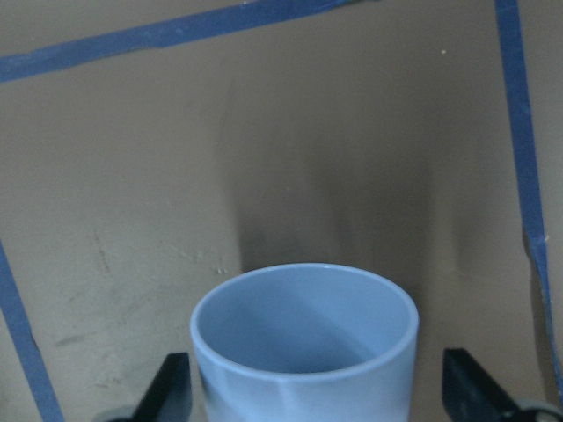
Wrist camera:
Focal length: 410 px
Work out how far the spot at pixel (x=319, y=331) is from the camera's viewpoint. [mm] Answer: Around 174 mm
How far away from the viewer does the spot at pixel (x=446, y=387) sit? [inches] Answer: Around 6 in
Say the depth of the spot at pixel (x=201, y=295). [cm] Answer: Around 19 cm
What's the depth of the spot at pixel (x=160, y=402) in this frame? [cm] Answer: Around 11 cm
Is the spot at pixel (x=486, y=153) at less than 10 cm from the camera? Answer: No
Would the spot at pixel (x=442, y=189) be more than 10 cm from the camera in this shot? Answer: Yes
